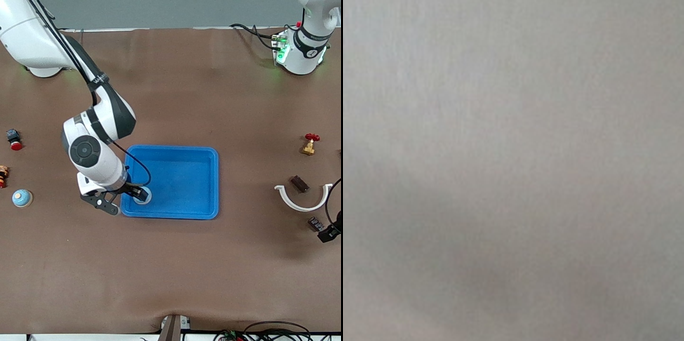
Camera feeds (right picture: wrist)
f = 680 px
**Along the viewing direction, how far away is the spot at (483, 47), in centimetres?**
22.0 centimetres

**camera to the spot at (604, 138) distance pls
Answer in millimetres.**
221 millimetres

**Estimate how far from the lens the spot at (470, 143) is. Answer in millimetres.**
221 millimetres

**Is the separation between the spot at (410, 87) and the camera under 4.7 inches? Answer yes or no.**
no

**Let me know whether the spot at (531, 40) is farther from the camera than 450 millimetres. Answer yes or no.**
no

